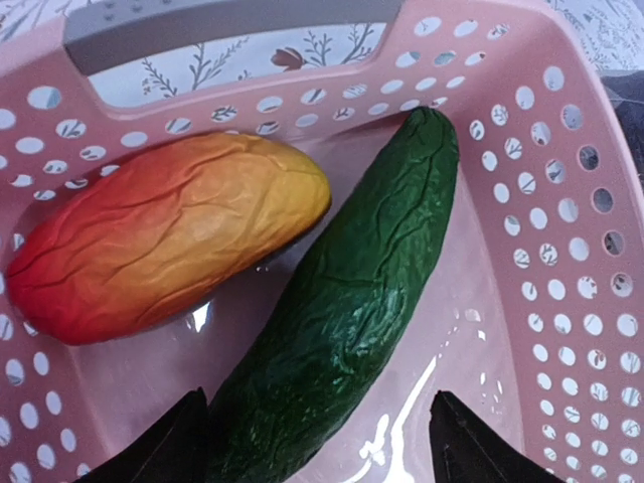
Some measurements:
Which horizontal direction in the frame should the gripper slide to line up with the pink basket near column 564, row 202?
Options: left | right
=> right
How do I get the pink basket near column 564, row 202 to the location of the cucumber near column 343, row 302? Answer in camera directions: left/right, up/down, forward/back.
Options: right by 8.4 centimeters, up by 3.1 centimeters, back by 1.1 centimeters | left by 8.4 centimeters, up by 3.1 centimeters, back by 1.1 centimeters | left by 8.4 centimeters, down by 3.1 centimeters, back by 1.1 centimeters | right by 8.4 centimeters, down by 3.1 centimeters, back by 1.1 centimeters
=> left by 8.4 centimeters, down by 3.1 centimeters, back by 1.1 centimeters
